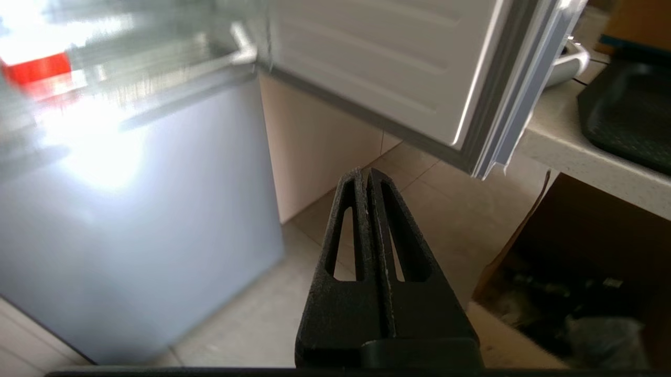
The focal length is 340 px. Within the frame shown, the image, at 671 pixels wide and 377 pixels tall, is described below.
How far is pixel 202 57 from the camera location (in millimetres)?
650

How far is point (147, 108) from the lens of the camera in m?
0.62

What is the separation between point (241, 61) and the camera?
23.99 inches

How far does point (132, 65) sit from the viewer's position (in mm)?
576

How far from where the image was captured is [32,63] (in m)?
0.48

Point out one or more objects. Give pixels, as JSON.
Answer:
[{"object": "cardboard box", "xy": [576, 283]}, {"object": "counter", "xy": [592, 162]}]

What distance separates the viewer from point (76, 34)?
1.652 ft

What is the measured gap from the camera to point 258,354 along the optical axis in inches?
40.80
